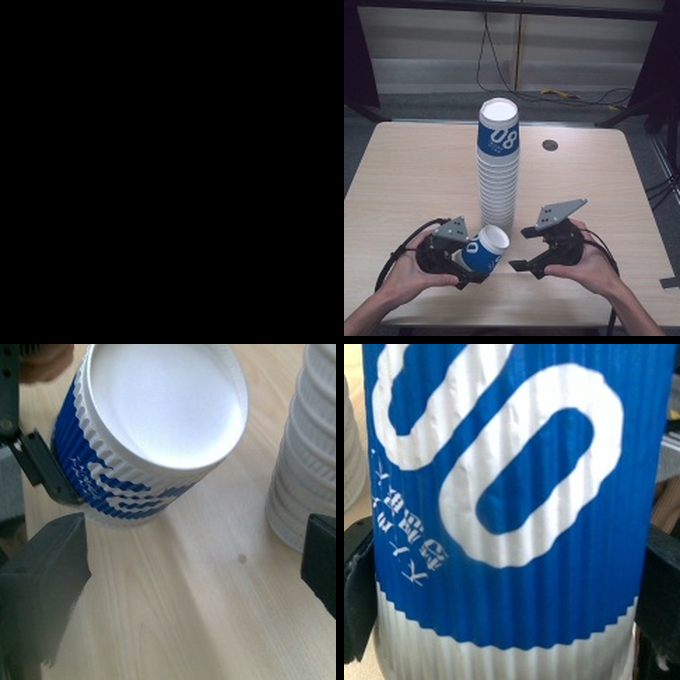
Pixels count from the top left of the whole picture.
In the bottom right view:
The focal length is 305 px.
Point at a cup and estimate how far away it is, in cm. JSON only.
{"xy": [508, 505], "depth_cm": 5.0}
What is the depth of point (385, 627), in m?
0.070
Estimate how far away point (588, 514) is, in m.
0.052
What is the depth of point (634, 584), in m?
0.062
